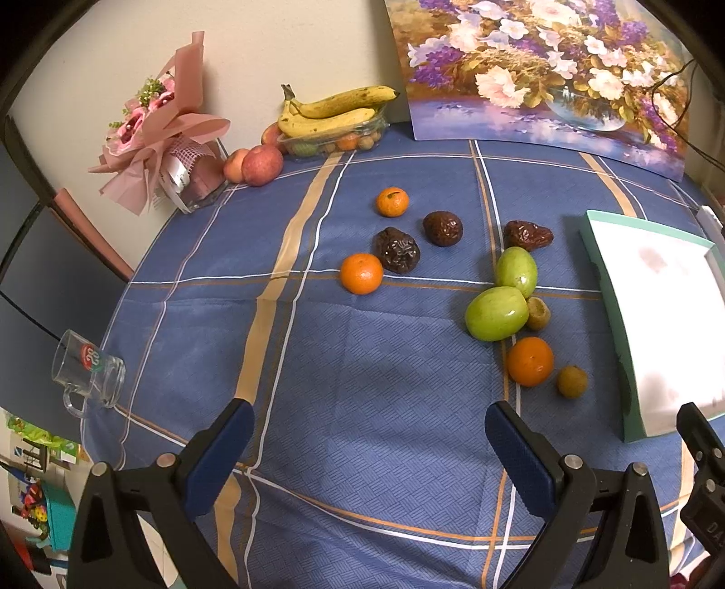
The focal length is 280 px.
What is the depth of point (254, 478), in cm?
18.7
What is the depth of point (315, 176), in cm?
38.3
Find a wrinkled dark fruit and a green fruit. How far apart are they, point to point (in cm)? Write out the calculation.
Wrinkled dark fruit: at (396, 248), depth ≈ 23.9 cm
Green fruit: at (497, 313), depth ≈ 18.1 cm
Gap across the image ≈ 8.8 cm
Depth gap = 23.9 - 18.1 = 5.8 cm
Straight-line distance = sqrt(gap across the image^2 + depth gap^2) = sqrt(8.8^2 + 5.8^2) = 10.5 cm
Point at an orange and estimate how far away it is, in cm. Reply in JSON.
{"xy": [529, 363], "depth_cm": 16.3}
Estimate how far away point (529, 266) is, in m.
0.20
